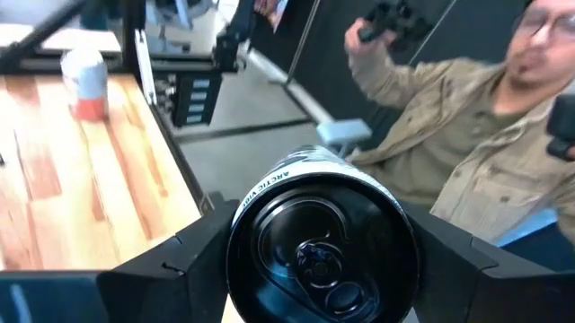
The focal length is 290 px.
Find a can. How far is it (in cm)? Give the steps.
Pixel: (84, 71)
Edge pixels: (81, 48), (92, 121)
Apparent size = sqrt((92 - 81)^2 + (121 - 48)^2) = 74 px
Real size: about 13.2 cm
Depth = focal length * real size / apparent size = 290 * 13.2 / 74 = 51.7 cm
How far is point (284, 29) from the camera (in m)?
2.50
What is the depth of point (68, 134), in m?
0.52
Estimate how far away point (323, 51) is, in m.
2.30
